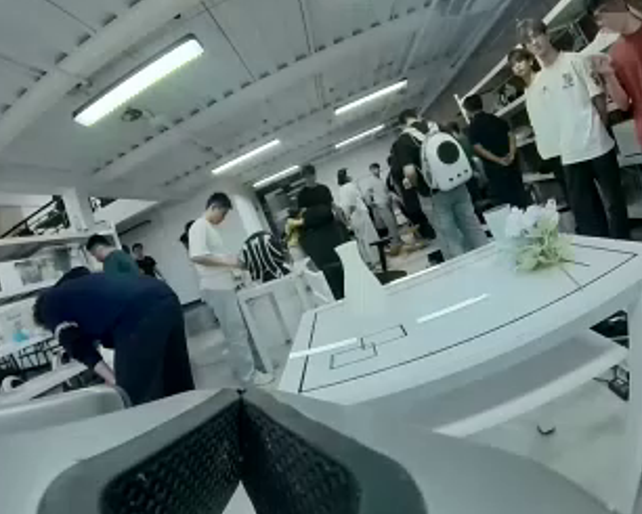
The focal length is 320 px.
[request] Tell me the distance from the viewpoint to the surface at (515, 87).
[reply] 123.2 in
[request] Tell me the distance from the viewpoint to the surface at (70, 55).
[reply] 59.3 in
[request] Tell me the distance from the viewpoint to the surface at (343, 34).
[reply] 122.4 in
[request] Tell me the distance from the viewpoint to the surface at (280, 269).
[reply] 98.5 in
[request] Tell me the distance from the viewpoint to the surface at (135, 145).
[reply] 136.9 in
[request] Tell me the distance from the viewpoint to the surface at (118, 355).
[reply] 47.6 in
